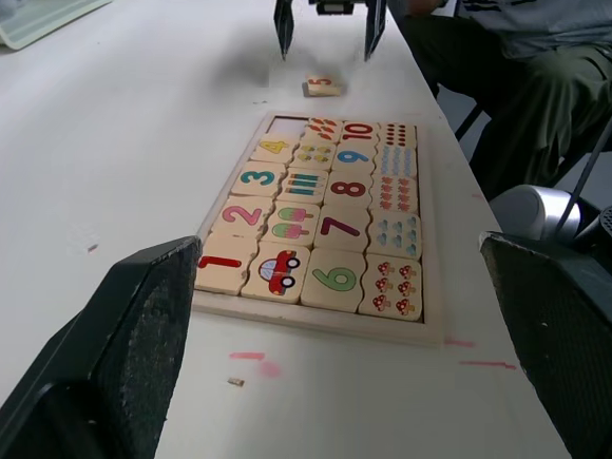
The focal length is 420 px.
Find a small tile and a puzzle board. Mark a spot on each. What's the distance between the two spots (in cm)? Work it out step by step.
Small tile: pixel (226, 257), depth ~ 21.2 cm
Puzzle board: pixel (318, 227), depth ~ 23.0 cm
Difference across the image ~ 5.0 cm
Depth difference = 23.0 - 21.2 = 1.8 cm
Total distance = sqrt(difference across the image**2 + depth difference**2) = sqrt(5.0**2 + 1.8**2) = 5.3 cm
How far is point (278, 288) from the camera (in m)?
0.196
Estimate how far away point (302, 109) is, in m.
0.360
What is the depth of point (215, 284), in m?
0.197
